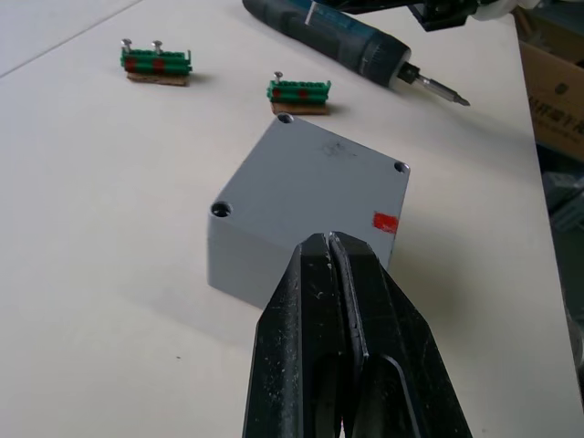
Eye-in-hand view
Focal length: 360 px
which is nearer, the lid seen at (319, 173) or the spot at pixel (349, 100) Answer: The lid seen at (319, 173) sits closer.
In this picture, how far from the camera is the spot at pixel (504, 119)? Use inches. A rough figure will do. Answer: That's 13 inches.
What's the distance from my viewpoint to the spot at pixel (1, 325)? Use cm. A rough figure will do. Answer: It's about 15 centimeters away.
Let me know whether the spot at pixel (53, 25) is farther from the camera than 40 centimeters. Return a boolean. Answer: False
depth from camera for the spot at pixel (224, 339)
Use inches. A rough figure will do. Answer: 6 inches from the camera.
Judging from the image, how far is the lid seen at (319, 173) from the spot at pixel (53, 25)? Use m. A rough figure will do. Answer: Somewhere around 0.27 meters.
